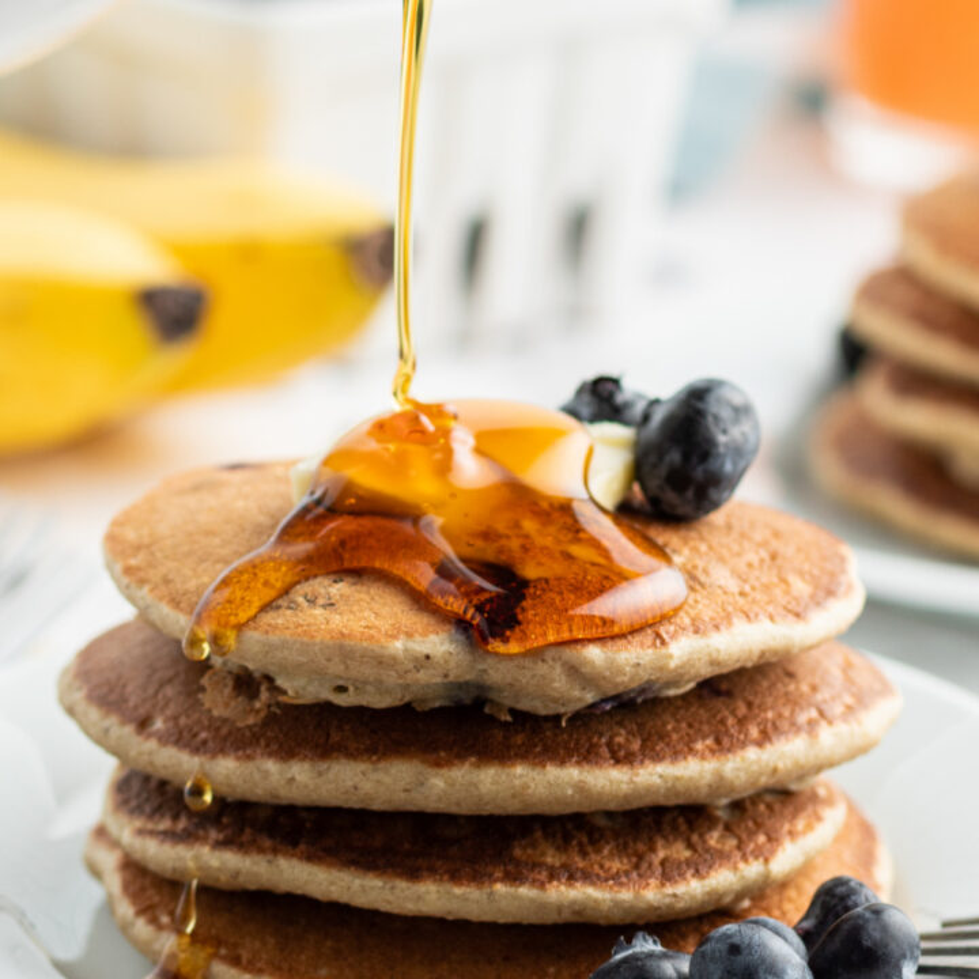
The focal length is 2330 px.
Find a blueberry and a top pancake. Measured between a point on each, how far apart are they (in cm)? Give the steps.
Blueberry: at (695, 449), depth: about 29.3 cm
Top pancake: at (437, 654), depth: about 26.8 cm
Offset across the image: about 4.0 cm
Depth offset = 29.3 - 26.8 = 2.5 cm
Total distance = sqrt(offset across the image^2 + depth offset^2) = sqrt(4.0^2 + 2.5^2) = 4.7 cm
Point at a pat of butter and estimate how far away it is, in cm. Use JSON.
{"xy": [600, 468], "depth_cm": 29.4}
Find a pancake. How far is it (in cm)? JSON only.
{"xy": [475, 744], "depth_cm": 27.7}
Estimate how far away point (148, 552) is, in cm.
29.3
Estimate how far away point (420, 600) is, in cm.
27.3
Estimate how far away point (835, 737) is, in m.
0.29
